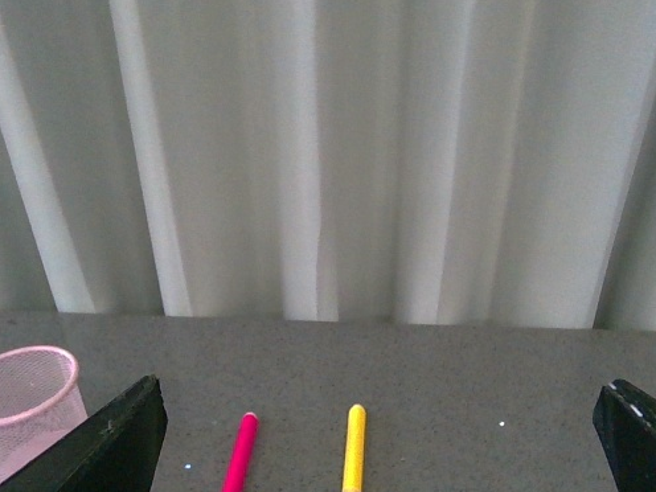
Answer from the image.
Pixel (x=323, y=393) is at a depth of 52.4 cm.
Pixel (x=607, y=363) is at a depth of 56.4 cm.
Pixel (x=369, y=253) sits 65.2 cm from the camera.
